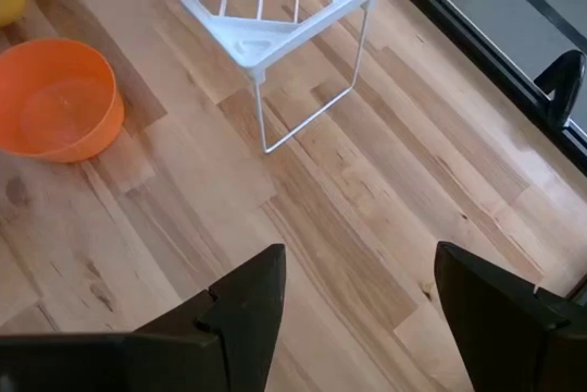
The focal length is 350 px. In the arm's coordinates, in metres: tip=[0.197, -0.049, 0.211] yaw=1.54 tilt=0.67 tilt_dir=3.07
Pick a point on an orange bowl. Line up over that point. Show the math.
Orange bowl: at (50, 108)
Spot straight below the gripper: (335, 293)
Gap right in the picture ≈ -0.286 m
Gap up in the picture ≈ 0.175 m
Picture right, in the arm's axes = (cos(yaw), sin(yaw)) = (cos(1.54), sin(1.54)) = (0.031, 1.000)
Picture up, in the arm's axes = (-sin(yaw), cos(yaw)) = (-1.000, 0.031)
Move = gap right * picture right + gap up * picture up = -0.286 * (0.031, 1.000) + 0.175 * (-1.000, 0.031) = (-0.184, -0.281) m
Goal = tip + move = (0.197, -0.049) + (-0.184, -0.281) = (0.013, -0.330) m
Length of the move = sqrt((-0.184)^2 + (-0.281)^2) = 0.336 m
Lined up already (within 0.02 m)? 0.336 >= 0.02, so no
